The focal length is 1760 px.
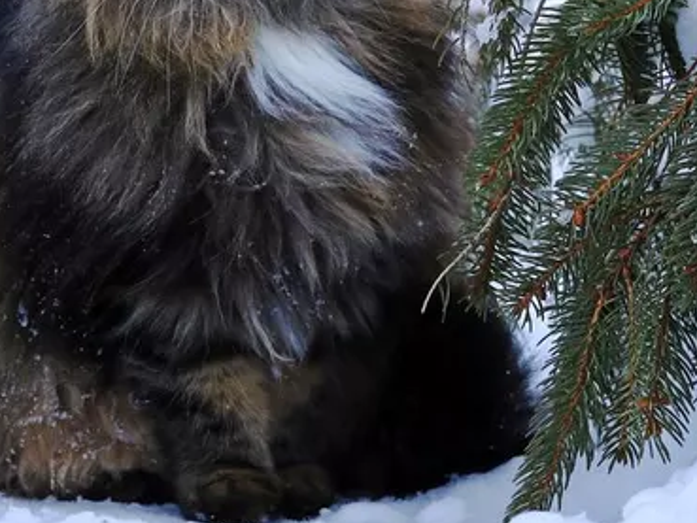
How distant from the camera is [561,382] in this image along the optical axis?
2240mm

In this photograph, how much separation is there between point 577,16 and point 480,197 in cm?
26

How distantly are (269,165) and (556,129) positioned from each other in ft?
1.78

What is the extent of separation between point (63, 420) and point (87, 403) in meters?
0.05

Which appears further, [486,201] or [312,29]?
[312,29]

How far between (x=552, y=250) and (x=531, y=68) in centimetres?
23

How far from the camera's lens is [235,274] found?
256 cm

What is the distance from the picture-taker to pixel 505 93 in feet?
7.29

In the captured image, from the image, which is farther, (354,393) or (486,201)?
(354,393)

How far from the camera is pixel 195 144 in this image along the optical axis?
2.60m

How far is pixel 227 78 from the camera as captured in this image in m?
2.65

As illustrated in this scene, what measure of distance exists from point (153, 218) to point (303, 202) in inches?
8.9

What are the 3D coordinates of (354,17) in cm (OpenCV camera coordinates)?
(1, -38, 275)

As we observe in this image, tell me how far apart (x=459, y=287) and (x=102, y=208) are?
0.61 meters

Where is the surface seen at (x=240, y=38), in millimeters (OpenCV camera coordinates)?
(-163, -339, 2655)

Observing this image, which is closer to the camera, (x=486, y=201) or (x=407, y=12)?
(x=486, y=201)

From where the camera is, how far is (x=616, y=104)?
7.91 ft

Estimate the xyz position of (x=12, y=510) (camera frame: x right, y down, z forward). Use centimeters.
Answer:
(-47, 35, 246)

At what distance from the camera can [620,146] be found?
212 cm

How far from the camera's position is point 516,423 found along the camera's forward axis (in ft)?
9.81

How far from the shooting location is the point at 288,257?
259 cm
